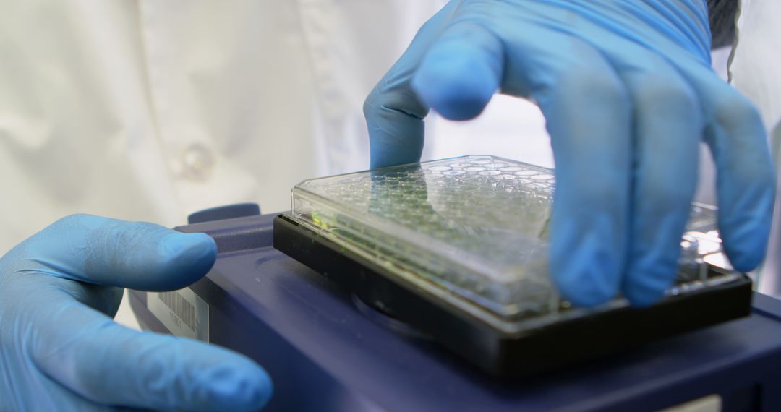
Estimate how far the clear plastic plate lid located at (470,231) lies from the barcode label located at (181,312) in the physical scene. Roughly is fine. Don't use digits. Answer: one hundred twenty-seven millimetres
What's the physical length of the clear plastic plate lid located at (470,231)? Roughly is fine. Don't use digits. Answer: one hundred forty-one millimetres
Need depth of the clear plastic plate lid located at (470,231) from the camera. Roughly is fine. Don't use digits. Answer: two hundred seventy-four millimetres
